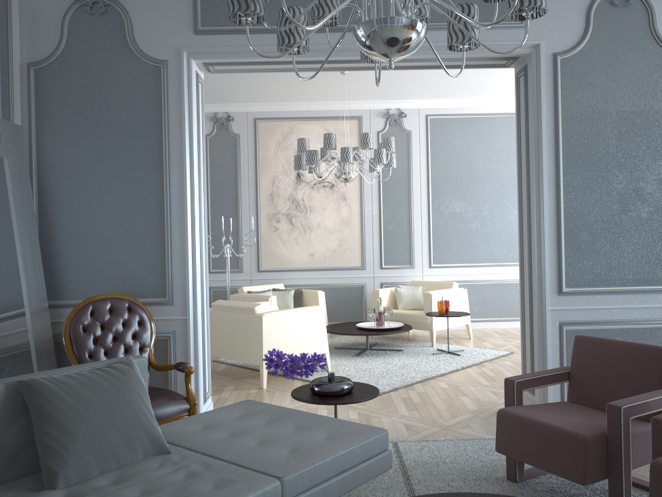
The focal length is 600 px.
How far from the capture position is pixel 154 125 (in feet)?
11.6

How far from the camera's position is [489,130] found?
720 cm

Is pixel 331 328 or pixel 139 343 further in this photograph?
pixel 331 328

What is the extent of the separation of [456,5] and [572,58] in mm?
1759

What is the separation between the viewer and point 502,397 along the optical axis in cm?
411

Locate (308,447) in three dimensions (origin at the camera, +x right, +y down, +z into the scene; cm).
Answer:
(-8, 70, 215)

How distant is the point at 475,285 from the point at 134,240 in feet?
15.4

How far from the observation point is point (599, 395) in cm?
267

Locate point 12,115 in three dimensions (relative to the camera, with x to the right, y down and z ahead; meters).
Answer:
(-1.80, -0.76, 3.41)

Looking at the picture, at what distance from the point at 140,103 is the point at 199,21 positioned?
60 centimetres

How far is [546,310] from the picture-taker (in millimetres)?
3569

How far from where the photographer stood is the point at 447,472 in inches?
110

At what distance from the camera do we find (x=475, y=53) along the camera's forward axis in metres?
3.57

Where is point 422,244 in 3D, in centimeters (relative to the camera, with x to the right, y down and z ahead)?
(110, -5, 721)

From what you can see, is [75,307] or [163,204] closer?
[75,307]

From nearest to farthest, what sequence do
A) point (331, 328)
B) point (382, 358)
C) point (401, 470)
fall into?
point (401, 470), point (382, 358), point (331, 328)

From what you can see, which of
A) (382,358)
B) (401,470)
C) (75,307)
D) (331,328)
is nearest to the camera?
(401,470)

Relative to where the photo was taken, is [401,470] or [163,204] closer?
[401,470]

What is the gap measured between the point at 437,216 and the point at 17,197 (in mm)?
4933

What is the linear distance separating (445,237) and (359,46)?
5531mm

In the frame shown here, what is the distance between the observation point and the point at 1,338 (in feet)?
9.70

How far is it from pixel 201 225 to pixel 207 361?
861 millimetres

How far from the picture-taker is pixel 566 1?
3558 mm
